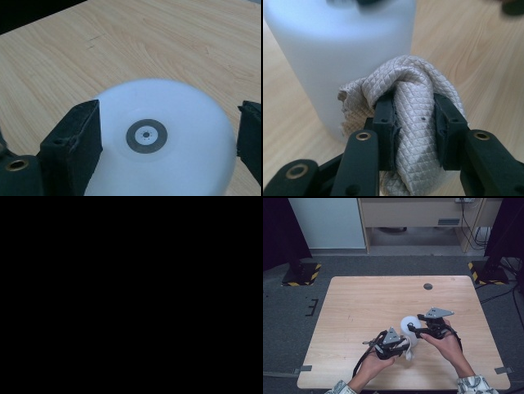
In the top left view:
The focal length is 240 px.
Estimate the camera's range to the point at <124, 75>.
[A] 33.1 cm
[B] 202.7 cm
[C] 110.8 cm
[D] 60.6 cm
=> [A] 33.1 cm
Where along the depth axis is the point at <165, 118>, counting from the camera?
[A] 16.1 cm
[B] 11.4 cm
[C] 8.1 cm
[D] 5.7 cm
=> [B] 11.4 cm
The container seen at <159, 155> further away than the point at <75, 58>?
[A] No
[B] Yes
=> [A] No
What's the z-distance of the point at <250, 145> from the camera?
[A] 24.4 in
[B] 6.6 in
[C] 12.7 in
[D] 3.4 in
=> [D] 3.4 in
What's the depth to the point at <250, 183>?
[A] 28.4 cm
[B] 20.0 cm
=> [B] 20.0 cm
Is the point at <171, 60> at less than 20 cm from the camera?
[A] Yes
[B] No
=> [B] No
